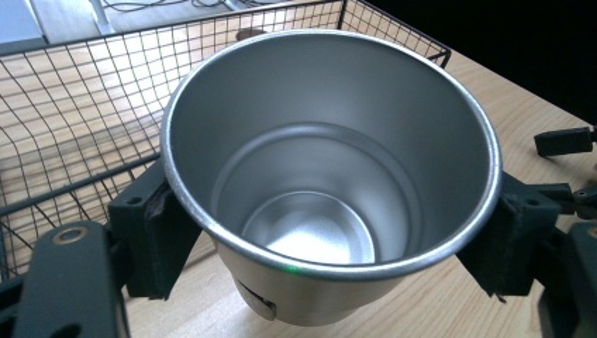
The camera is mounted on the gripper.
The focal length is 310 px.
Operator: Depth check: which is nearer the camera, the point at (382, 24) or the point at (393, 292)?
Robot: Closer: the point at (393, 292)
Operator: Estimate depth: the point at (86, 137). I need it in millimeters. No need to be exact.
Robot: 264 mm or so.
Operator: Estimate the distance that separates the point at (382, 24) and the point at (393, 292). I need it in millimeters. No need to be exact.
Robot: 430 mm
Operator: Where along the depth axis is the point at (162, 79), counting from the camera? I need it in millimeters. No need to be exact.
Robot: Depth: 333 mm.
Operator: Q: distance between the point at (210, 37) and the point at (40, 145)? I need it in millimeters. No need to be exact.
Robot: Around 241 mm.
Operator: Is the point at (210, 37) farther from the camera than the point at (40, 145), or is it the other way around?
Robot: The point at (210, 37) lies farther out.
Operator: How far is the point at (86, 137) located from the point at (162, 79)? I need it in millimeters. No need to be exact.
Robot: Approximately 105 mm.
